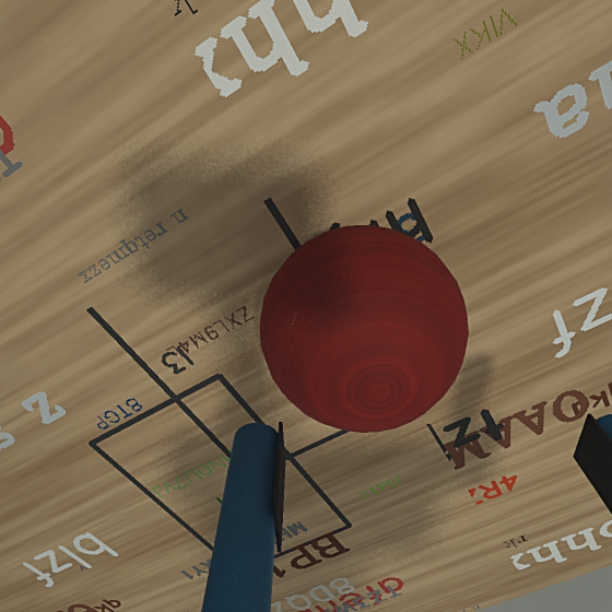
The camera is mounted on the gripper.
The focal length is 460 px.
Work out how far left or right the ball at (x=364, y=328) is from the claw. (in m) Around 0.02 m left.
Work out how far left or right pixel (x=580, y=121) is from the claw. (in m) Around 0.06 m right.
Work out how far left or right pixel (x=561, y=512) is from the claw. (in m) Around 0.11 m right.
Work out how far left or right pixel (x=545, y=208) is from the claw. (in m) Around 0.06 m right.
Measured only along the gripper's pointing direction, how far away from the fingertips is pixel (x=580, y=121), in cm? Something like 8 cm.
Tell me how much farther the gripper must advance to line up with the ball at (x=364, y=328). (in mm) Roughly 12 mm ahead of the tips.
